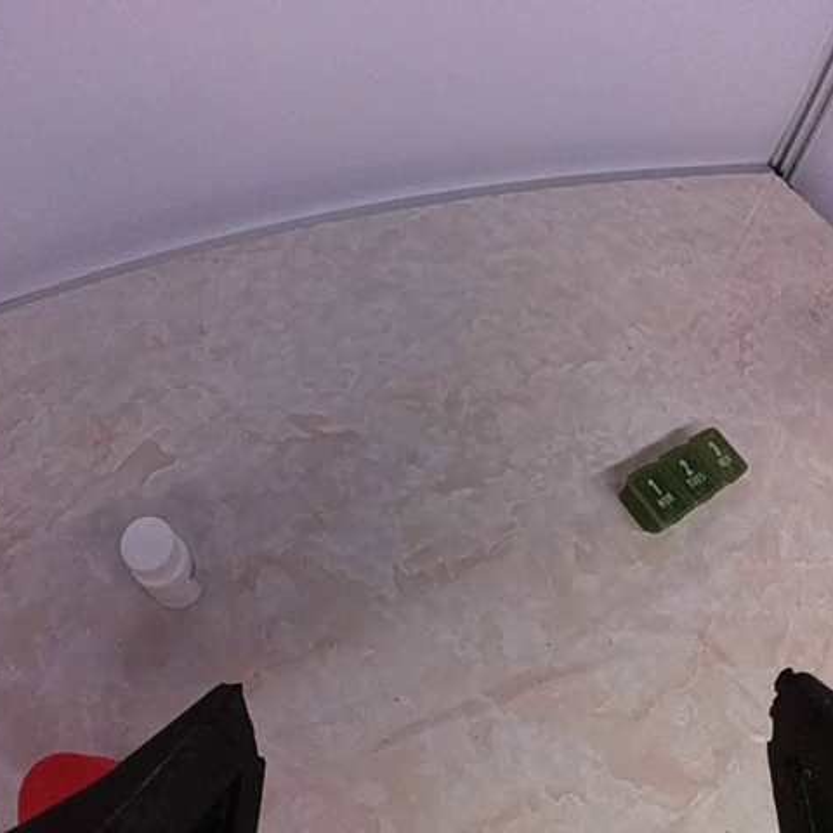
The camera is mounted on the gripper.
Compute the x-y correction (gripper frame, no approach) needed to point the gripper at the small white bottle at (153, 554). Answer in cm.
Shift 17.2 cm left and 8.8 cm down.
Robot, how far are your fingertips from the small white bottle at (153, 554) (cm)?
Around 24.1 cm, I'd say.
